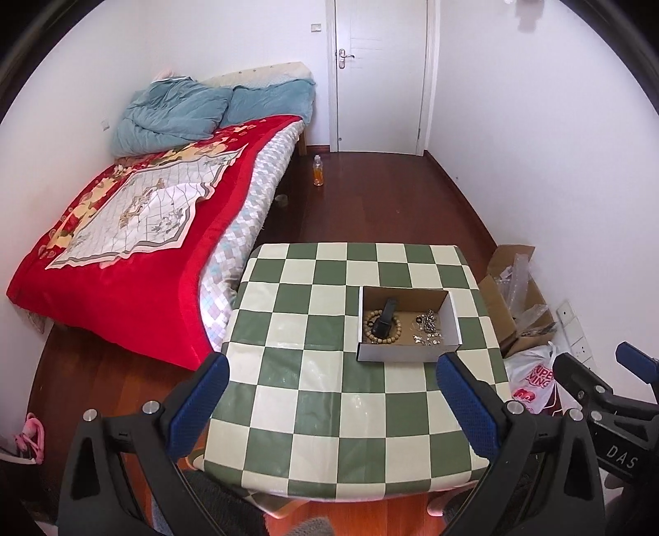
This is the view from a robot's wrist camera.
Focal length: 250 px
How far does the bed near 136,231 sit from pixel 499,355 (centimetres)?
They're about 113.8 cm apart.
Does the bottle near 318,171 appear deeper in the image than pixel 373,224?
yes
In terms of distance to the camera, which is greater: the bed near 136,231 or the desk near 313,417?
The more distant is the bed.
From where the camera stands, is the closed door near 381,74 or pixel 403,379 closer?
That's pixel 403,379.
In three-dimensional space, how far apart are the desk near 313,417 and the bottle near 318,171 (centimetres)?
169.8 cm
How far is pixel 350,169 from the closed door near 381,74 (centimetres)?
Approximately 99.9 cm.
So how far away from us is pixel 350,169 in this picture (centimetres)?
It's roughly 201.9 cm from the lens.
